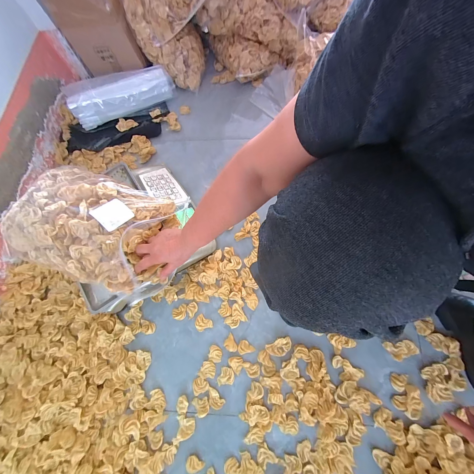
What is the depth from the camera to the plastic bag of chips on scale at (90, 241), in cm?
47.6
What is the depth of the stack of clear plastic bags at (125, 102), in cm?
74.3
